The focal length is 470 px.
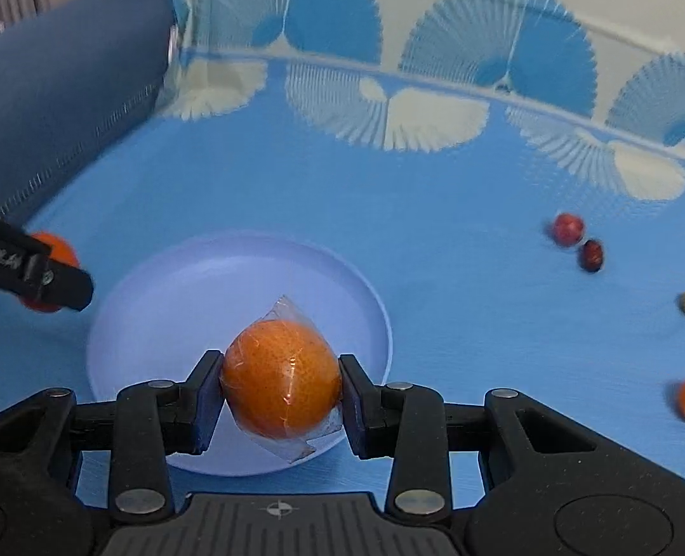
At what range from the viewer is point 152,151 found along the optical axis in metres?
0.494

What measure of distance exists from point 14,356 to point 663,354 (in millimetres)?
513

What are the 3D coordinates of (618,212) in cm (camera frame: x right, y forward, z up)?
(30.9, 45.9, 6.7)

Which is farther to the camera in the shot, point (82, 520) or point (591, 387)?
point (591, 387)

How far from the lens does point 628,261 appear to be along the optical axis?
1.334 feet

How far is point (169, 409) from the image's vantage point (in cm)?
9.2

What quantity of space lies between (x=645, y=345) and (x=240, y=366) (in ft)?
1.167

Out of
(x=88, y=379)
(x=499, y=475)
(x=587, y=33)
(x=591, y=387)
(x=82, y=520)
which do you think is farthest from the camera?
(x=587, y=33)

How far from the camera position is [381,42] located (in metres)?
0.573

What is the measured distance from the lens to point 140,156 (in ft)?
1.580

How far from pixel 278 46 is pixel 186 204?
0.300 m

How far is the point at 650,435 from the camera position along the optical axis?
0.279 metres

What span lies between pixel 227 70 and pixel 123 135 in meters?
0.185

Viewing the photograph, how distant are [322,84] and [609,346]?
471 millimetres

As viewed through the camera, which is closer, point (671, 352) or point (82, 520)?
point (82, 520)

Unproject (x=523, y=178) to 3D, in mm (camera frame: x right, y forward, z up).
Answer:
(202, 490, 106)

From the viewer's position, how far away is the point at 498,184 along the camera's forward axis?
480mm

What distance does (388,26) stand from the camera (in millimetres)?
560

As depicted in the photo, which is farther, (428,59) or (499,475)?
(428,59)

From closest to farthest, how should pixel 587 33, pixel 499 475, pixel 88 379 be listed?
pixel 499 475 → pixel 88 379 → pixel 587 33

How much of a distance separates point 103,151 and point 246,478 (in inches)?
15.97

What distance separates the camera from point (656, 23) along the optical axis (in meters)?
0.472

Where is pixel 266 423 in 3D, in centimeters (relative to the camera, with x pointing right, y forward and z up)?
(-1.9, 11.8, -3.8)
